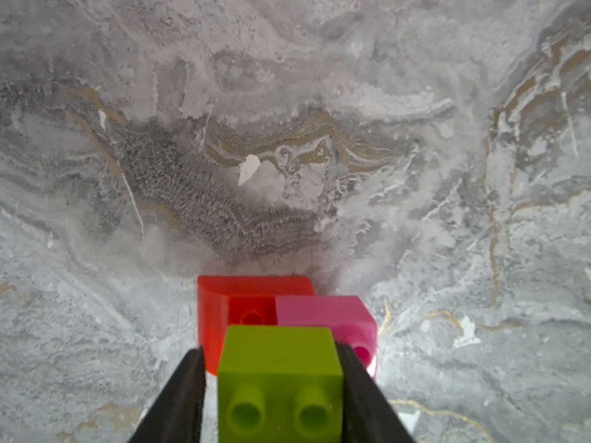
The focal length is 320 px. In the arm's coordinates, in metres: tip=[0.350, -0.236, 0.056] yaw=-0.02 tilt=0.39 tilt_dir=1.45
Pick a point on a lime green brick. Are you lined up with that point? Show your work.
Lime green brick: at (280, 371)
Where the gripper would land: (268, 360)
Error right in the picture ≈ 0.003 m
Error up in the picture ≈ 0.012 m (measured in the arm's xy plane; from this camera angle, the point appears below the landing spot)
Picture right, in the arm's axes = (cos(yaw), sin(yaw)) = (cos(-0.02), sin(-0.02)) = (1.000, -0.020)
Picture up, in the arm's axes = (-sin(yaw), cos(yaw)) = (0.020, 1.000)
Move = error right · picture right + error up · picture up = 0.003 · (1.000, -0.020) + 0.012 · (0.020, 1.000) = (0.003, 0.012) m
New position = tip + move = (0.350, -0.236) + (0.003, 0.012) = (0.353, -0.224) m
Length of the move = √(0.003² + 0.012²) = 0.012 m
Lined up (within 0.02 m)? 0.012 < 0.02, so yes
